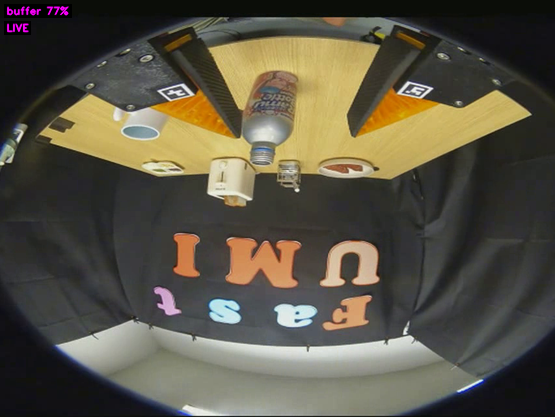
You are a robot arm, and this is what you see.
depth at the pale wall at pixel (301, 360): 935 millimetres
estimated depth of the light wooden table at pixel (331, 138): 504 millimetres
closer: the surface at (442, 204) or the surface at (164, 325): The surface at (442, 204)
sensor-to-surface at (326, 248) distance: 854 millimetres
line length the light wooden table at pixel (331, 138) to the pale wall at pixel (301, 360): 1291 millimetres
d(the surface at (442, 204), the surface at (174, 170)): 1154 millimetres
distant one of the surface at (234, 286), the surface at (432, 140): The surface at (234, 286)
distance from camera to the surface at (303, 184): 876 millimetres
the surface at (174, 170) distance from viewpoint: 810 millimetres
